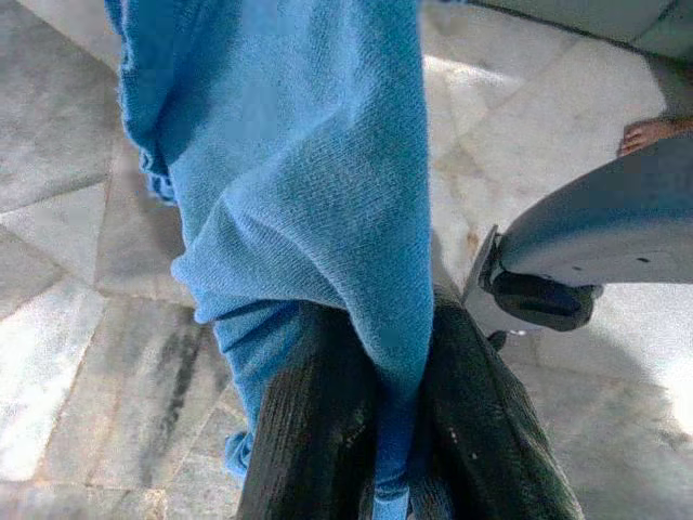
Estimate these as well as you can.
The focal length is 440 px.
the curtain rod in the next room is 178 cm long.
Operator: Find the depth of the surface at (369, 106). (in cm)
Robot: 6.0 centimeters
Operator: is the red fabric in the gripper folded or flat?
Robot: it's blue, not red, and it's bunched up in folds
Operator: Quick one: depth of the blue cloth @ (315, 184) (cm)?
Robot: 6.3 centimeters
Operator: Say the depth of the surface at (593, 99). (in cm)
Robot: 90.1 centimeters
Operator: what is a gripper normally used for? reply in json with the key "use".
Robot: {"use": "grasping and holding objects"}
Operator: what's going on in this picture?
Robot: a piece of fabric is held between two dark gripper fingers above a stone tile floor, with a grey curved object and part of a bare foot off to the right.
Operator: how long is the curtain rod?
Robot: 178 cm
